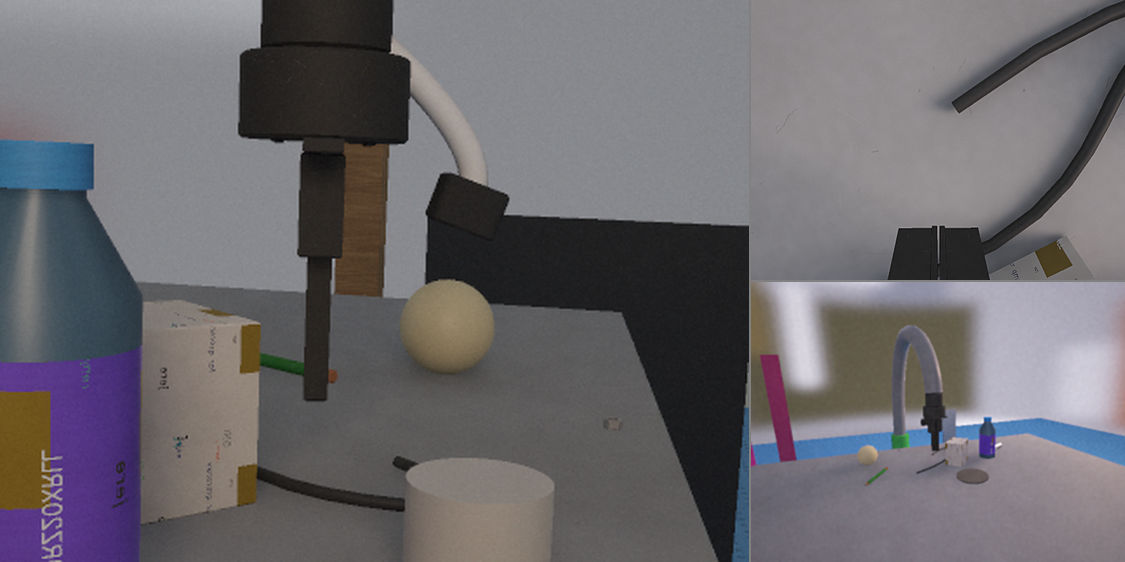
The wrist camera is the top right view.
In camera coordinates, point (944, 192) has a depth of 126 mm.
Relative to the camera, point (840, 255) sits at a depth of 138 mm.
The distance between the lens and point (1046, 68) is 108 mm.
Point (772, 142) and point (840, 255) sit about 65 mm from each other.
The z-distance from the camera to point (830, 20) is 103 mm.
Point (772, 142) has a depth from the camera of 119 mm.
As the crow flies, point (830, 20) to point (909, 100) is 42 mm.
